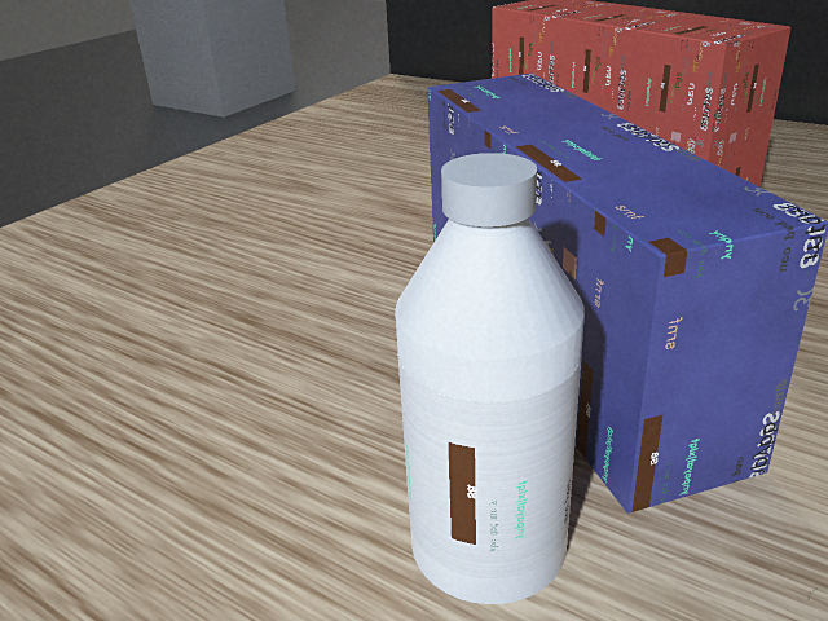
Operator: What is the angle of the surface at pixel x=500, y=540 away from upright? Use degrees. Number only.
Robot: 0
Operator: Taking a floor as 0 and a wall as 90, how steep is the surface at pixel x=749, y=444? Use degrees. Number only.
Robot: 90
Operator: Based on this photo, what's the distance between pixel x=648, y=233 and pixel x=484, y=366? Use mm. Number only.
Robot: 91
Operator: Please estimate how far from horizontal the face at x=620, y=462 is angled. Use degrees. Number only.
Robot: 90
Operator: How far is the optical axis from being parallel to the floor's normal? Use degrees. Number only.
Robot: 59
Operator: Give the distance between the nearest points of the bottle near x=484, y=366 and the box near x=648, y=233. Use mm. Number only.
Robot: 29
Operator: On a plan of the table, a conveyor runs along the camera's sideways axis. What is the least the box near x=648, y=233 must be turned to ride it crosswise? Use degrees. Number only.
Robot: 16
